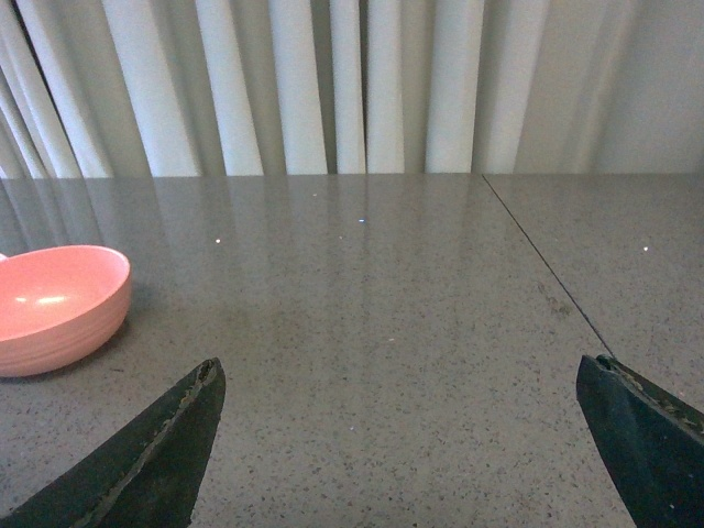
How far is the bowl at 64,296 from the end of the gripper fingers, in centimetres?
About 39.3 cm
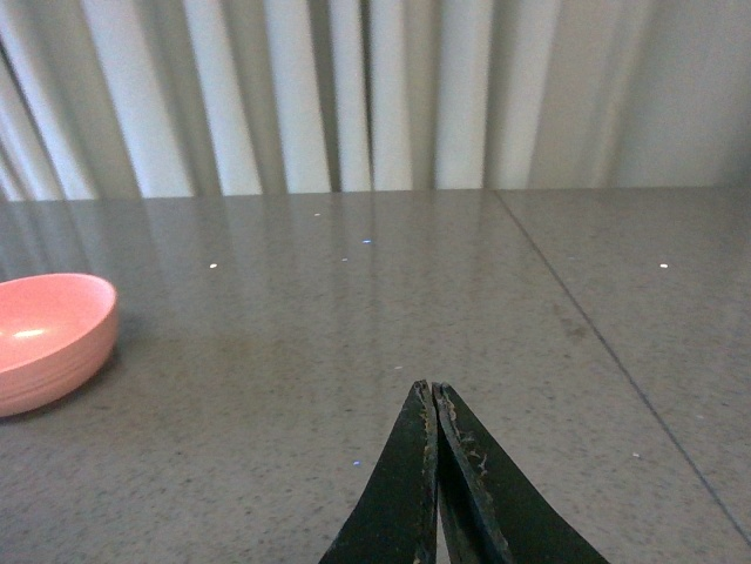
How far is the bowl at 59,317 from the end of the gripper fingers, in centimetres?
About 39.5 cm
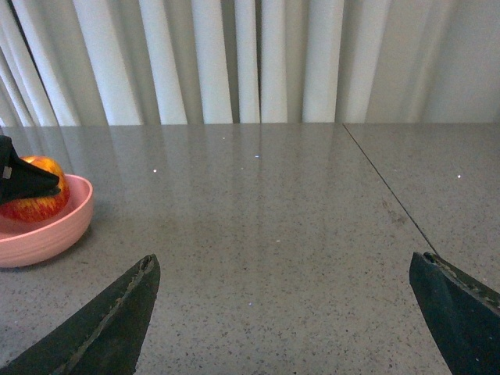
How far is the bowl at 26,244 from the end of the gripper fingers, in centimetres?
About 29.3 cm
